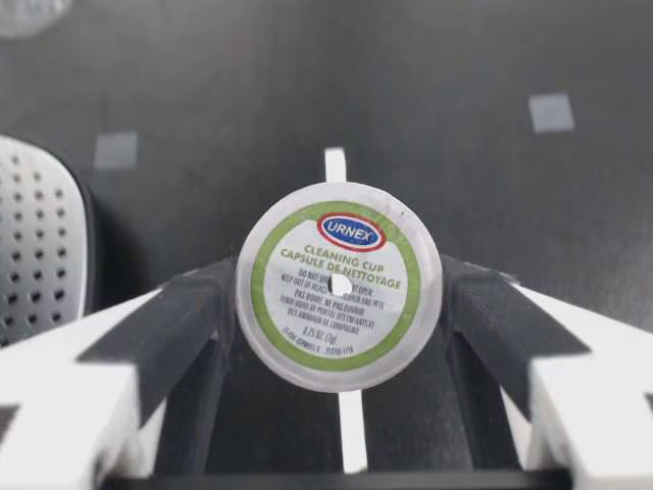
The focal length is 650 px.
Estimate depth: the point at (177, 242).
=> Looks like 29.4 centimetres.
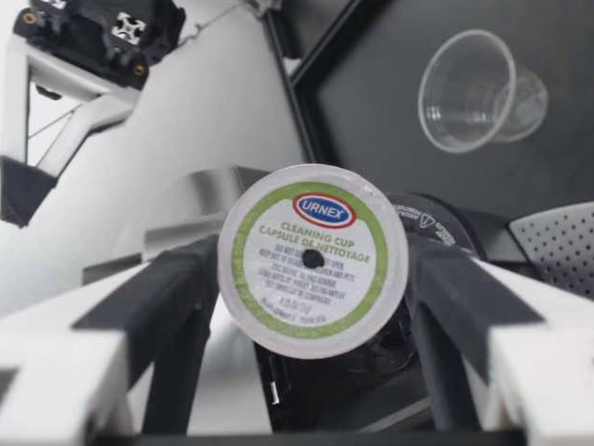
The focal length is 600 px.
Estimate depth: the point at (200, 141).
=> Looks like 69.7 centimetres.
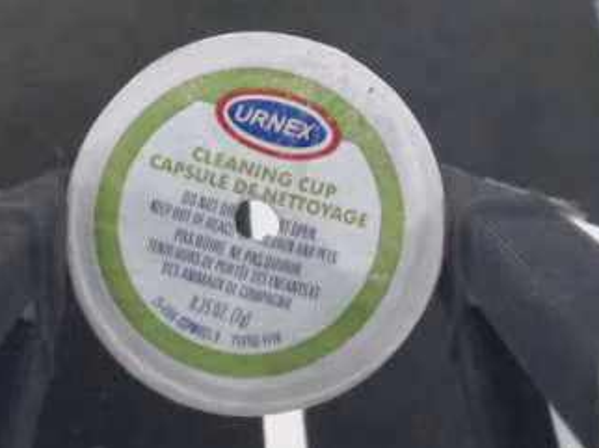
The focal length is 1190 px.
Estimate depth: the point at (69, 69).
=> Looks like 32.6 centimetres.
